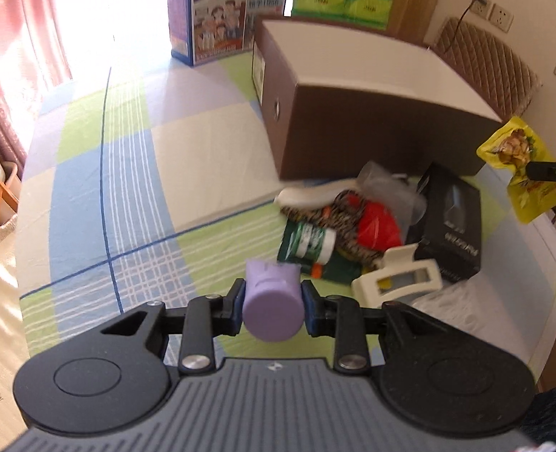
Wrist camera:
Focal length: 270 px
### What's the depth to point x=297, y=187, in metres? Roughly is fine. Leave out the unit.
0.29

### If I'm looking through this camera, how far away is point x=191, y=6, in metres? Roughly is fine. Leave out the unit.
0.31

### Depth-wise, point x=322, y=430 or point x=155, y=43: which comes first?
point x=322, y=430

